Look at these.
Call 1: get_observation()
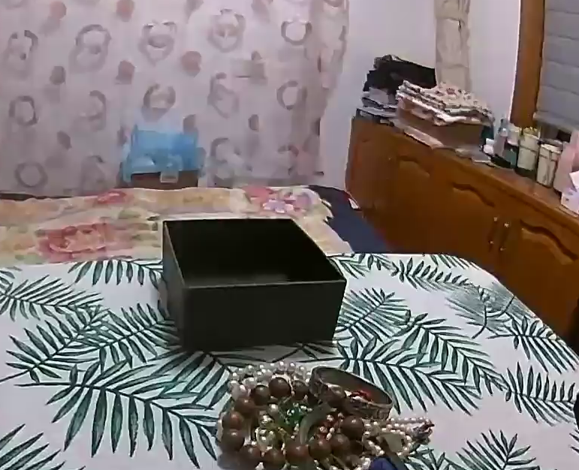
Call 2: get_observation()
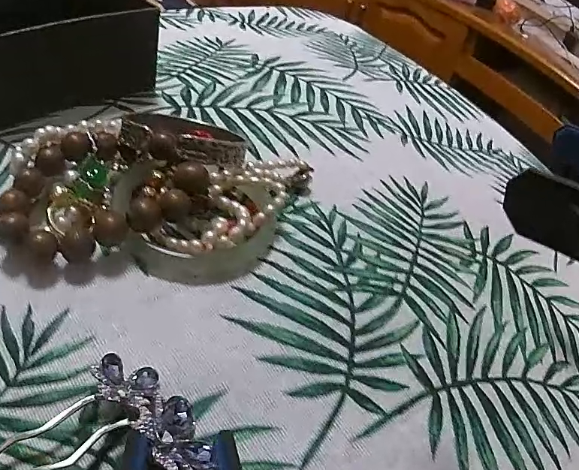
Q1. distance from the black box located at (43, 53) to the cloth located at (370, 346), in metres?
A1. Around 0.22 m.

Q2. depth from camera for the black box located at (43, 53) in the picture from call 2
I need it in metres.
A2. Close to 0.21 m.

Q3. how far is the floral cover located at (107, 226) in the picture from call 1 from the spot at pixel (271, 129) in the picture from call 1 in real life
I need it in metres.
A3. Straight line: 1.23 m.

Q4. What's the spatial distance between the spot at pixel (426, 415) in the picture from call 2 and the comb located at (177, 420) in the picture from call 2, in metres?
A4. Roughly 0.09 m in a straight line.

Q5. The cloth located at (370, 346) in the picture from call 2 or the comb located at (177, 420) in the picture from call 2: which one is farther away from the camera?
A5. It's the cloth.

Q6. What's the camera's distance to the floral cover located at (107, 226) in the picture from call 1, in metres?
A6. That's 1.26 m.

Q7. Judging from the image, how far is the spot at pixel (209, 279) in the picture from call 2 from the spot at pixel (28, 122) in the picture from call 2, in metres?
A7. Looks like 0.15 m.

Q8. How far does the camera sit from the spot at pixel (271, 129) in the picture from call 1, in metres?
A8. 2.30 m from the camera.

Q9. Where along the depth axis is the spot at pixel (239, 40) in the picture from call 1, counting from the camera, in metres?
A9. 2.10 m.

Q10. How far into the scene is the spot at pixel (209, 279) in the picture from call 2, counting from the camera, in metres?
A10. I'd estimate 0.18 m.

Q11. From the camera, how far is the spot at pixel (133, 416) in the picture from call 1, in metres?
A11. Maybe 0.27 m.

